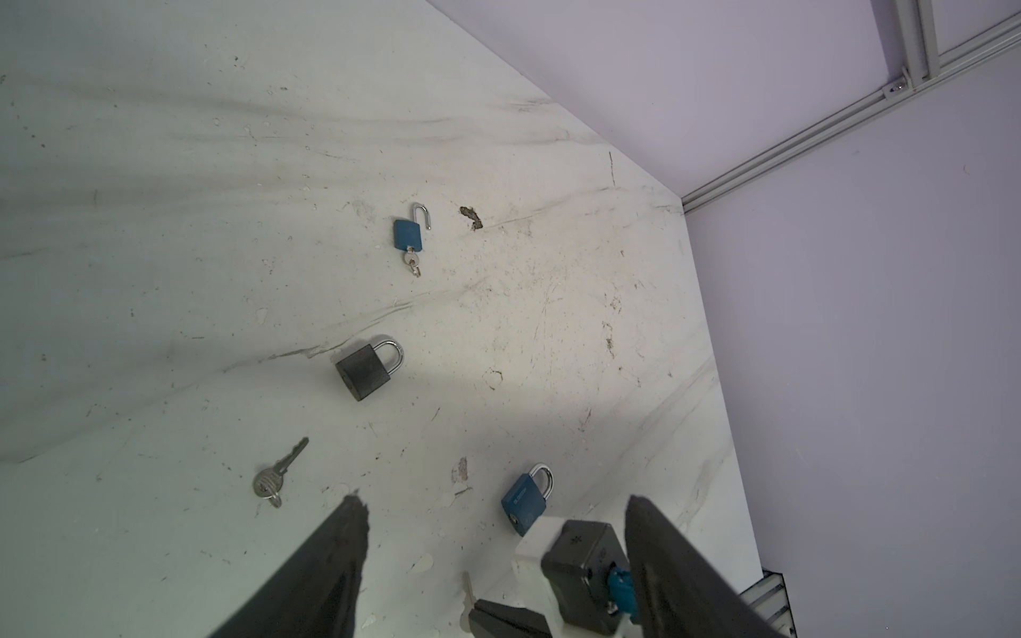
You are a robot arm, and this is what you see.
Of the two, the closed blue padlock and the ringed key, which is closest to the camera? the ringed key
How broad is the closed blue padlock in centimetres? Around 4.0 centimetres across.
